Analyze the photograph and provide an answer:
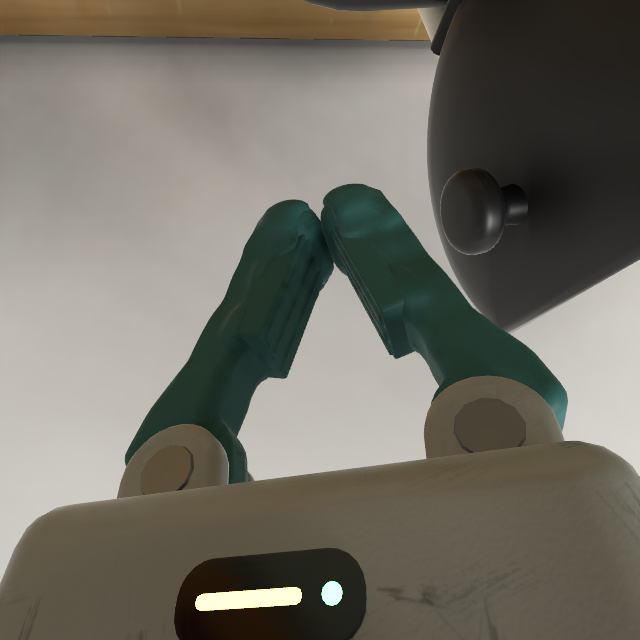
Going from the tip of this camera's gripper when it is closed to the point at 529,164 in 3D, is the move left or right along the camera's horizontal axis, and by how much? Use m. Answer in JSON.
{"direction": "right", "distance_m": 0.054}

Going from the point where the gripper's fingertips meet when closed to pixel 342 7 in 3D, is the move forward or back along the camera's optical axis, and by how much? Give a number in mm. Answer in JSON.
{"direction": "forward", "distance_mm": 40}

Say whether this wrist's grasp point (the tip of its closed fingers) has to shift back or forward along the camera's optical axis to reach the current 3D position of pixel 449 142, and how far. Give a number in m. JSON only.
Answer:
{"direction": "forward", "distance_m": 0.042}

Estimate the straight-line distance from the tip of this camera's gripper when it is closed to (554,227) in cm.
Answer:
6.0

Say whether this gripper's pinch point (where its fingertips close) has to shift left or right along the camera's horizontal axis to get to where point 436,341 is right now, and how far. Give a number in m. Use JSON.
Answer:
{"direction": "right", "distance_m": 0.018}

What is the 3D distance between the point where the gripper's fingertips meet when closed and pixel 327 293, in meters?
0.218

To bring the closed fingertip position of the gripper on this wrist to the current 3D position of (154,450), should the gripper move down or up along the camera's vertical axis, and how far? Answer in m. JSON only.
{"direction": "down", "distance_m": 0.046}

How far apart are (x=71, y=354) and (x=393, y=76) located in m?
0.347

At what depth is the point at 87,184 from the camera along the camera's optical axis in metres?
0.344

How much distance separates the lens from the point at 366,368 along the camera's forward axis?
1.063ft

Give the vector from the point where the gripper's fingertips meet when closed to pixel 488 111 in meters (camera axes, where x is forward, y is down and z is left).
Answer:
(0.016, -0.037, -0.048)

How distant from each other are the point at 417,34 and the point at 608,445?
1.220ft

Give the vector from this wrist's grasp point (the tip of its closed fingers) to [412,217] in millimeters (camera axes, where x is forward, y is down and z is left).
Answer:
(247, -57, -71)

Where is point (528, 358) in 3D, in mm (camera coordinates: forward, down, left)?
(71, 6, -32)

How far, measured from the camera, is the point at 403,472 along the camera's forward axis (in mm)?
49

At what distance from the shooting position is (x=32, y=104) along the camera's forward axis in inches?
14.17

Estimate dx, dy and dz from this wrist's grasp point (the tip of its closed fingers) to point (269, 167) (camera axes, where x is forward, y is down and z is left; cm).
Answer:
(24.7, -9.6, 4.2)

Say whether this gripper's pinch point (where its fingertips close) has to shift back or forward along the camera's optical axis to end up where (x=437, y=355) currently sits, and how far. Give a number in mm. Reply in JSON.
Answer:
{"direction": "back", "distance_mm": 43}

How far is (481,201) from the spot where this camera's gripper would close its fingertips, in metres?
0.041

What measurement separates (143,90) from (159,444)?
1.248 feet
